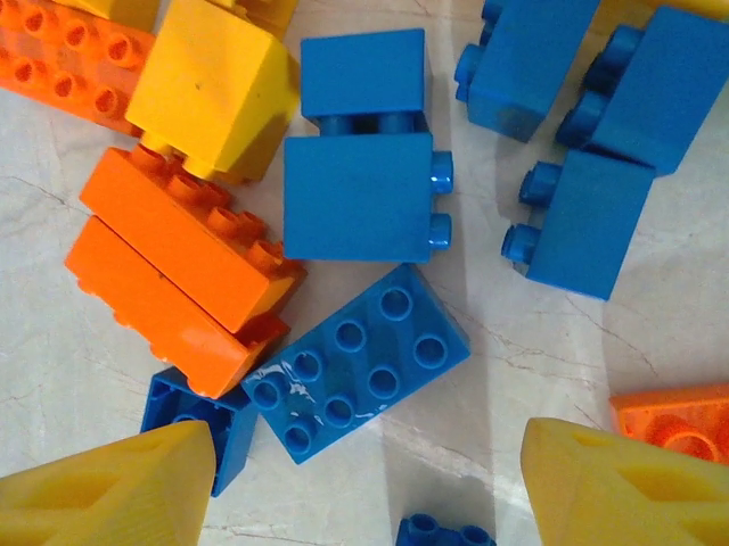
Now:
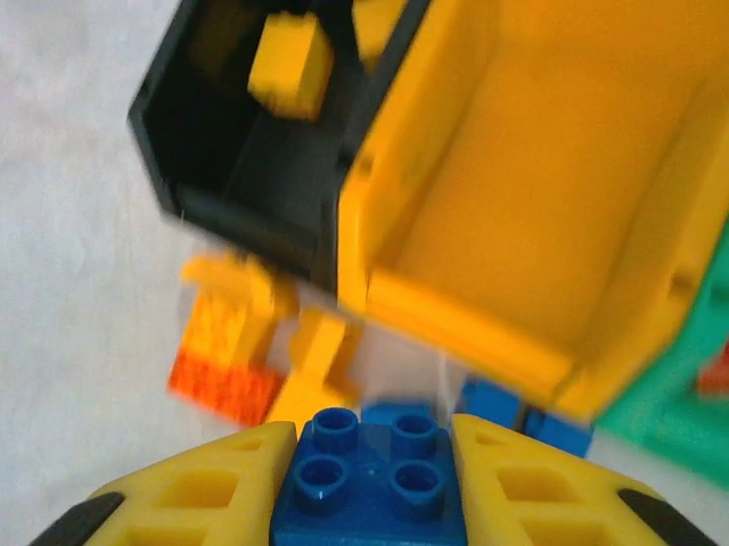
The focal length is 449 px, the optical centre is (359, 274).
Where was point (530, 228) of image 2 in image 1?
out of view
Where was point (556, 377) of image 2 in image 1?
out of view
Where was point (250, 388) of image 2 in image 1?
[112, 55]
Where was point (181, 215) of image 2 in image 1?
out of view
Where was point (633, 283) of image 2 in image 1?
out of view
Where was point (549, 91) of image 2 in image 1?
out of view
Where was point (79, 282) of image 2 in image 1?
out of view
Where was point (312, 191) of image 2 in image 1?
out of view
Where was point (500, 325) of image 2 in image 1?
out of view
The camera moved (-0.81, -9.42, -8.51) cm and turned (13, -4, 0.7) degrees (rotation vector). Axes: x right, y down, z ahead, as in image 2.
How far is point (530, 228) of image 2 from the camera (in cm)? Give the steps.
Match in image 1: out of view, so can't triangulate
Estimated depth ≈ 22.4 cm
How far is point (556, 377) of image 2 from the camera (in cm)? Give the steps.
Match in image 1: out of view, so can't triangulate
Estimated depth ≈ 17.8 cm
